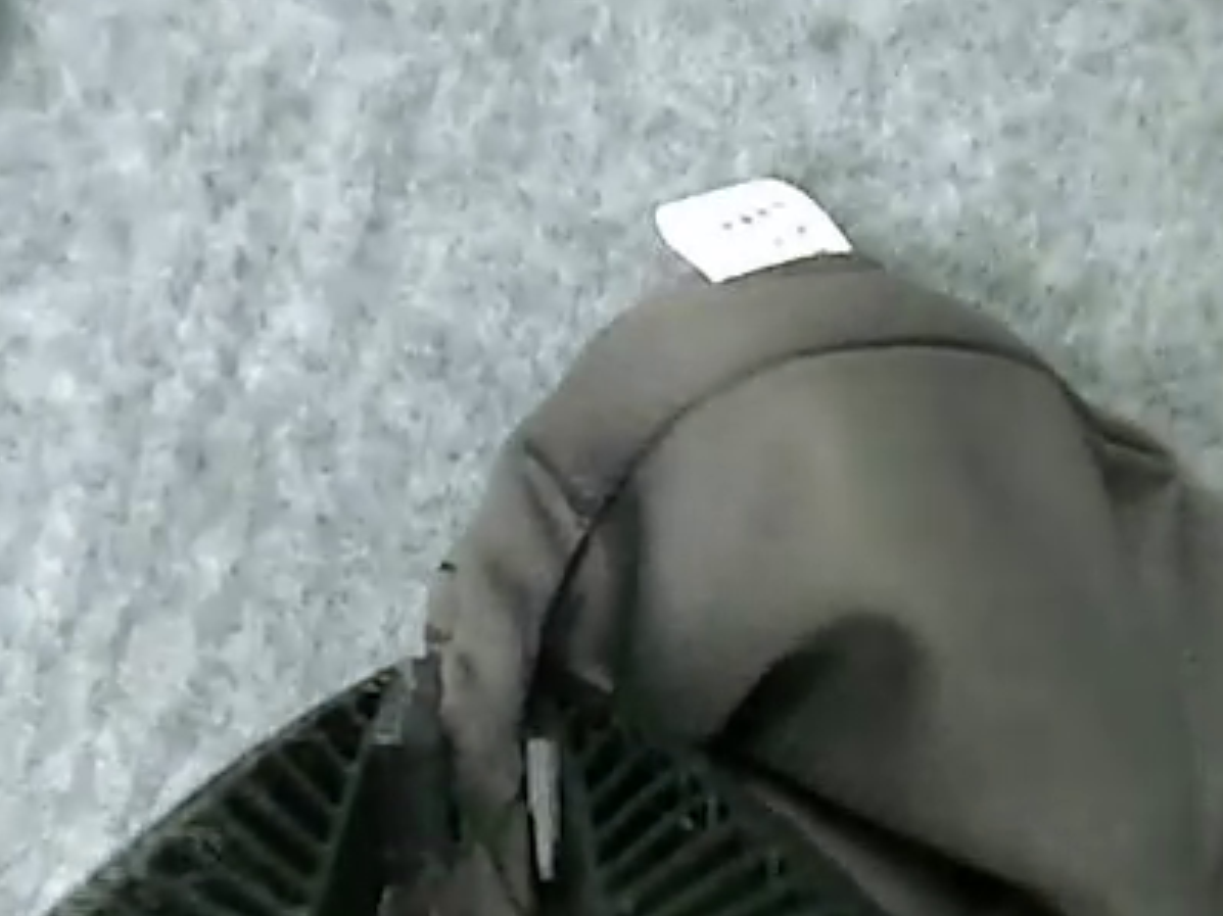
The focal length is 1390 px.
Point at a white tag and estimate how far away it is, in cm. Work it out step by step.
Position in the image: (737, 231)
Edge pixels: (670, 245), (823, 211)
Span in the image = √((823 − 670)² + (245 − 211)²) = 157 px
True span ≈ 1.6 cm
Distance from the camera = focal length × true span / span in the image = 1390 × 1.6 / 157 = 14.2 cm
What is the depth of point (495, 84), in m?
0.146
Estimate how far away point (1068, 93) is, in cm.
14.7
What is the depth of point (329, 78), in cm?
14.6
